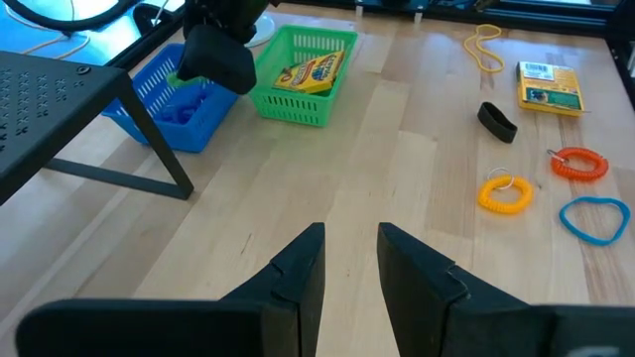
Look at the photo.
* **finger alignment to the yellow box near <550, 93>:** right: 293 mm, up: 21 mm
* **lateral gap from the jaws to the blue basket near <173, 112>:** left: 208 mm
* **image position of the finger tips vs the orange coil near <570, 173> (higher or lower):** lower
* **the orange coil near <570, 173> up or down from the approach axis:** down
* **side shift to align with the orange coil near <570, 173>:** right: 258 mm
